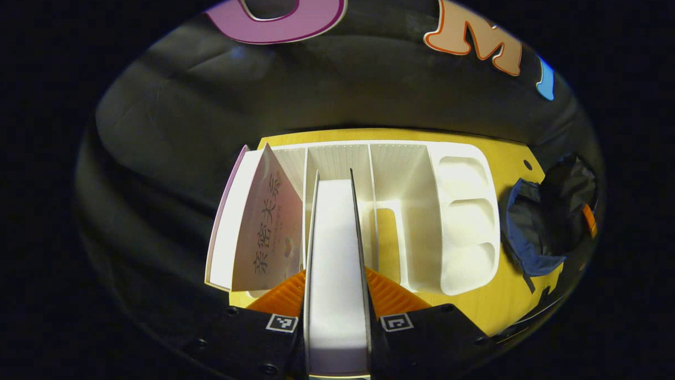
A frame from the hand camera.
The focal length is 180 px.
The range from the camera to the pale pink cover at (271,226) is 6.6 inches.
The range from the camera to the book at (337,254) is 5.0 inches.
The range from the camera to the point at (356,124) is 15.8 inches.
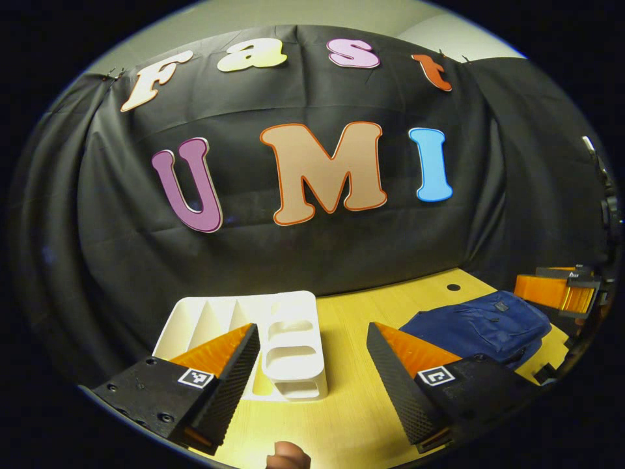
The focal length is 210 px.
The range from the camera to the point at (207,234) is 19.9 inches.
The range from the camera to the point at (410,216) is 21.3 inches.
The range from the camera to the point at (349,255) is 21.9 inches.
